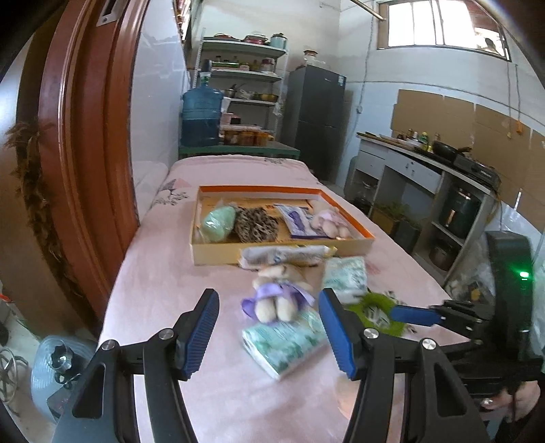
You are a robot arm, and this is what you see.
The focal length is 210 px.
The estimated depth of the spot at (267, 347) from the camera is 16 centimetres.
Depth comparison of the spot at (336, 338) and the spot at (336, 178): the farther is the spot at (336, 178).
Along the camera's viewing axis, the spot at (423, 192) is 129 centimetres out.
